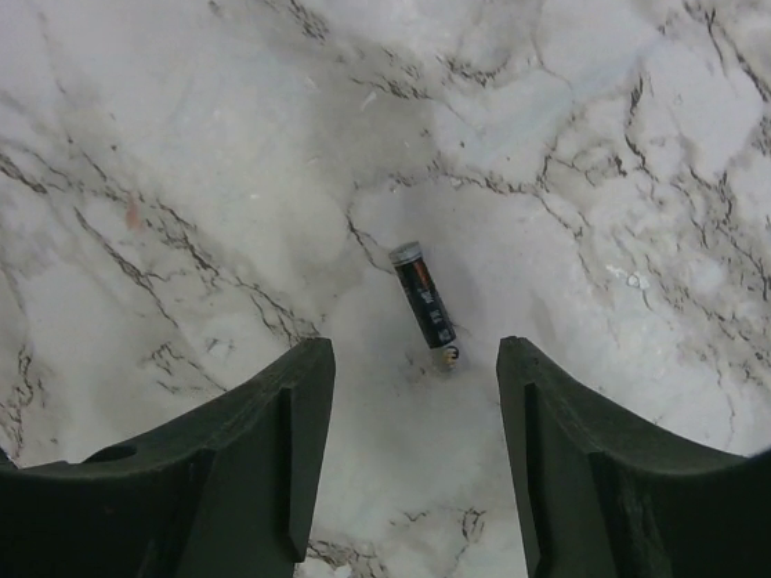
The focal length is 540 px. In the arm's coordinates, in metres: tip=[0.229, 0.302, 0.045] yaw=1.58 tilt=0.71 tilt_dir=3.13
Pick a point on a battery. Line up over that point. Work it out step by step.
Battery: pixel (408, 260)
Where the gripper would land: (417, 328)
Error right in the picture ≈ -0.003 m
Error up in the picture ≈ 0.022 m
Picture right, in the arm's axes = (cos(yaw), sin(yaw)) = (cos(1.58), sin(1.58)) = (-0.009, 1.000)
Picture up, in the arm's axes = (-sin(yaw), cos(yaw)) = (-1.000, -0.009)
Move = error right * picture right + error up * picture up = -0.003 * (-0.009, 1.000) + 0.022 * (-1.000, -0.009) = (-0.022, -0.003) m
Target = tip + move = (0.229, 0.302) + (-0.022, -0.003) = (0.207, 0.299) m
Distance to move = sqrt((-0.022)^2 + (-0.003)^2) = 0.022 m
Already lined up (within 0.02 m)? 0.022 >= 0.02, so no
